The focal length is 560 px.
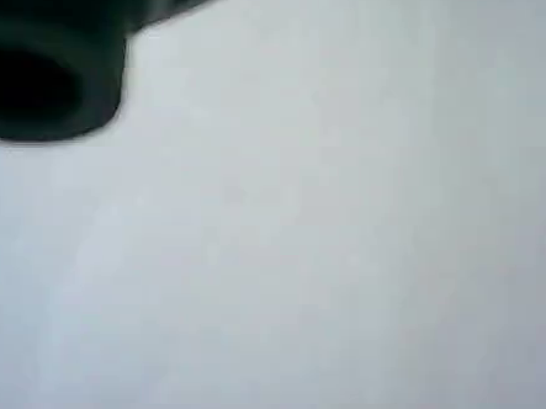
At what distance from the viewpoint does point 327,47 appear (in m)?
0.21

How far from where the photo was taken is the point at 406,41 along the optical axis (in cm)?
20.4

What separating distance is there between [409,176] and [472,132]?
0.03m

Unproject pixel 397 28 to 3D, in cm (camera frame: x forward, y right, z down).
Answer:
(20.3, 4.6, -6.4)

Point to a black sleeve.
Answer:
(9,80)

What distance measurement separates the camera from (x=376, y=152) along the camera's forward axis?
0.720 ft

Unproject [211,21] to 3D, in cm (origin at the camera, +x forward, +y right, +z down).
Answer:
(20.4, -2.3, -6.8)

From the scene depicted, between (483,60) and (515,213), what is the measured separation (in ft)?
0.21

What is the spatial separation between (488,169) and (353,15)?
0.08 metres

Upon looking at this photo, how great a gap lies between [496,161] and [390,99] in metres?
0.05

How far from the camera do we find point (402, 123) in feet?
0.71

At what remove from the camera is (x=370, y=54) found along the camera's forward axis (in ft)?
0.68

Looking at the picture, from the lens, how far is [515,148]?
0.713ft

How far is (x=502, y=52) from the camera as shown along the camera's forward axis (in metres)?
0.20

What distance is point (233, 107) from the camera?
0.706 ft
